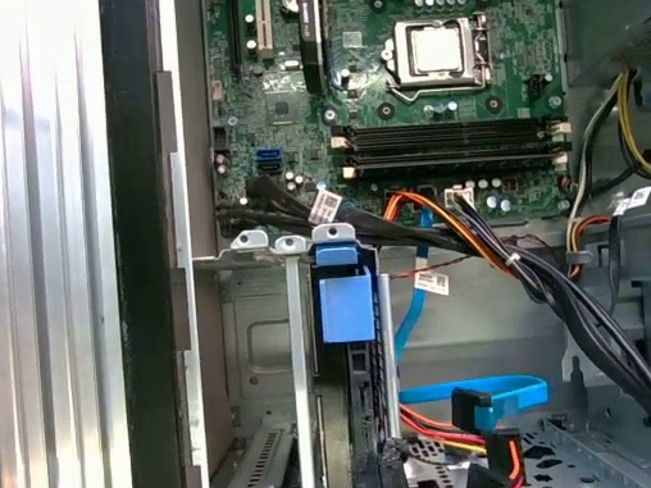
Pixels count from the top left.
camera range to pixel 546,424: 332mm
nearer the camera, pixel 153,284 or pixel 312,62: pixel 153,284
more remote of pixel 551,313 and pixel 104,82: pixel 551,313
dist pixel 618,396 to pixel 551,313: 74mm
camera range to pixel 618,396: 305mm
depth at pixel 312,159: 349mm
